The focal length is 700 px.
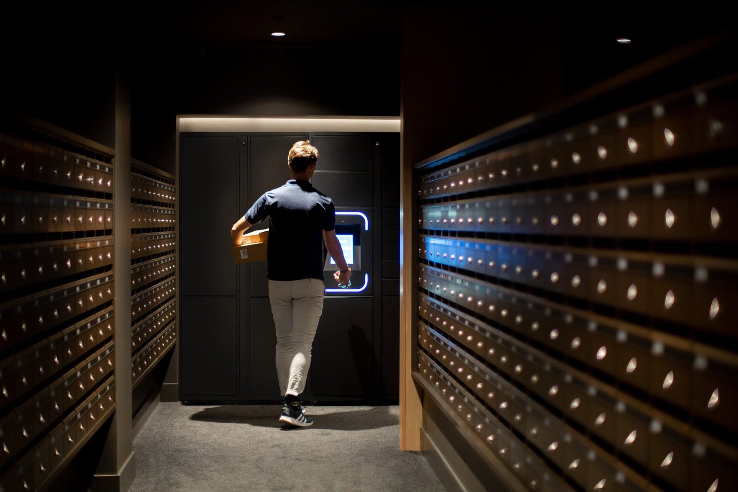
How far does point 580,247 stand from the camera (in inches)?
65.7

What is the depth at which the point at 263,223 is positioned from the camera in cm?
517

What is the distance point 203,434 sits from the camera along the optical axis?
442 cm

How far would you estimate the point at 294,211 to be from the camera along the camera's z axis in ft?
14.4

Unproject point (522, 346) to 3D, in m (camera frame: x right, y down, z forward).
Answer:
(0.46, 0.30, 2.08)

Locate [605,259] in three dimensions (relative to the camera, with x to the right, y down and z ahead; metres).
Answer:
(0.52, 0.03, 1.51)

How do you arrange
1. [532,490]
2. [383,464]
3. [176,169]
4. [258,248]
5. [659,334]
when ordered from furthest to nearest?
[176,169] → [258,248] → [383,464] → [532,490] → [659,334]

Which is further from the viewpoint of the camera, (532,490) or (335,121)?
(335,121)

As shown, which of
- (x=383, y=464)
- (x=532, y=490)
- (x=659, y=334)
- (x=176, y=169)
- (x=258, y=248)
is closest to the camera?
(x=659, y=334)

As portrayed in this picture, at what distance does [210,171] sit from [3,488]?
3429mm

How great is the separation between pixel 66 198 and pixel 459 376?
5.53ft

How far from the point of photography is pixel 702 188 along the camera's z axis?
1.16 meters

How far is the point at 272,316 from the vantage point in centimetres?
521

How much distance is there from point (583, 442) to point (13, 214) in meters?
1.68

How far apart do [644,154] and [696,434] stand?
528mm

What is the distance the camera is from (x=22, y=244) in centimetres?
210

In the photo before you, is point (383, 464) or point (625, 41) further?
point (625, 41)

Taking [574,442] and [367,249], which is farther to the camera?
[367,249]

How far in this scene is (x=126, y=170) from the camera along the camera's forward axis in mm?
3410

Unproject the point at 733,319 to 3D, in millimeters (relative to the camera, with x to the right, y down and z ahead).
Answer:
(568, 115, 1083)

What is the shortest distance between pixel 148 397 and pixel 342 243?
176 cm

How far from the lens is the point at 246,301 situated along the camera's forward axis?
520cm

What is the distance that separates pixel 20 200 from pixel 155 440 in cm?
258
